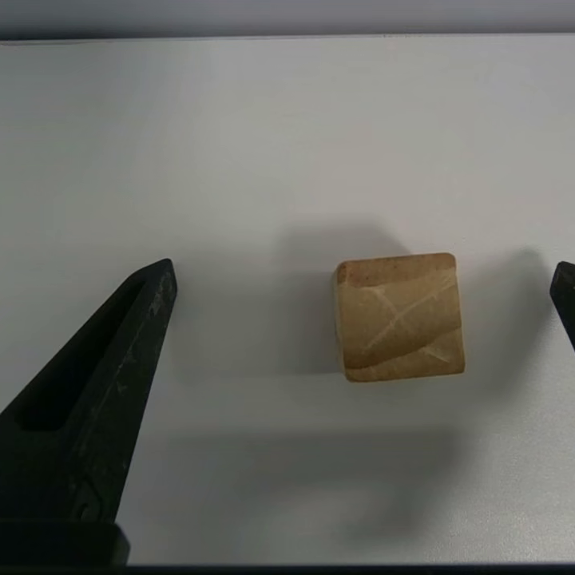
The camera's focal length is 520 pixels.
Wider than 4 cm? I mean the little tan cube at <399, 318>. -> No.
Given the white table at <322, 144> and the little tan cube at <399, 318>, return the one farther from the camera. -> The white table.
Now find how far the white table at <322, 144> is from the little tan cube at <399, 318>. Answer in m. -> 0.058 m.
